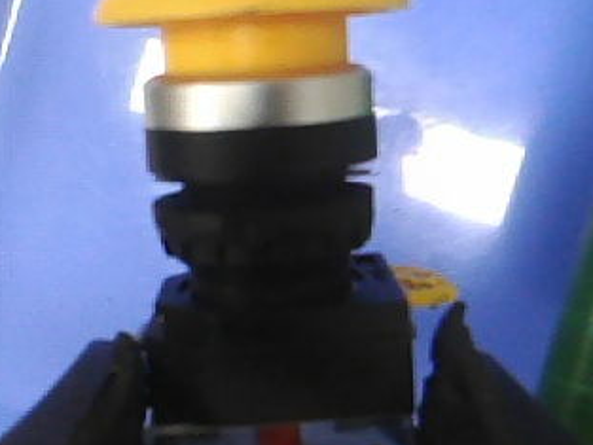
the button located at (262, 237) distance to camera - 11.2 cm
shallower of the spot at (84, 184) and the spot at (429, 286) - the spot at (429, 286)
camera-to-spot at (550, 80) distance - 26.0 cm
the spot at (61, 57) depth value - 27.2 cm
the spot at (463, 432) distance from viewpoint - 11.1 cm
